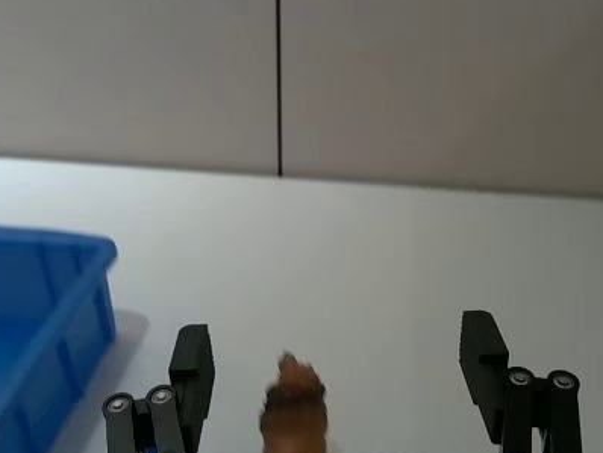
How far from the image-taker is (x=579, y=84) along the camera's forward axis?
1.713ft

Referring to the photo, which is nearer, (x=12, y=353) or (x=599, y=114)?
(x=12, y=353)

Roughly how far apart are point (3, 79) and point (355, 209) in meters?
0.382

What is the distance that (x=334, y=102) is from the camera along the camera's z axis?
56.8cm

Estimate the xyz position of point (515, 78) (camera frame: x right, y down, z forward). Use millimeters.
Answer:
(195, -135, 528)

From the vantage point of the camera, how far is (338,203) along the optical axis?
57.4 centimetres

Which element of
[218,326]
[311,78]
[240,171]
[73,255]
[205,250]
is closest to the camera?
[73,255]

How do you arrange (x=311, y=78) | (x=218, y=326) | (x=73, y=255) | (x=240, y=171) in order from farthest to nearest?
1. (x=240, y=171)
2. (x=311, y=78)
3. (x=218, y=326)
4. (x=73, y=255)

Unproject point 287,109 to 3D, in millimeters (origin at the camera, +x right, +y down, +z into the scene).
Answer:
(-14, -115, 580)

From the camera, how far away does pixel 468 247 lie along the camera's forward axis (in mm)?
518

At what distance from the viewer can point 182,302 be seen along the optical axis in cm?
45.8

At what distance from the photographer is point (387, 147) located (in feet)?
1.928

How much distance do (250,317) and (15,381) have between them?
0.585 feet

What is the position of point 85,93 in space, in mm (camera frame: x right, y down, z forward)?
(-218, -136, 601)

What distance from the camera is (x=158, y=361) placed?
1.338 ft

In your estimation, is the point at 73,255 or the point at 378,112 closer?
the point at 73,255

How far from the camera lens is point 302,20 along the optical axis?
0.528m

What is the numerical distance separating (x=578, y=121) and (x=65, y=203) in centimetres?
48.8

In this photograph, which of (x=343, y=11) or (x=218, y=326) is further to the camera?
(x=343, y=11)

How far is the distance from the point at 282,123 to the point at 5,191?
279mm

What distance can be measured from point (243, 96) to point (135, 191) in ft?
0.463

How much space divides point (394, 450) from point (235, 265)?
0.670 ft

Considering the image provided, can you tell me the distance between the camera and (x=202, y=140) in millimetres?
612
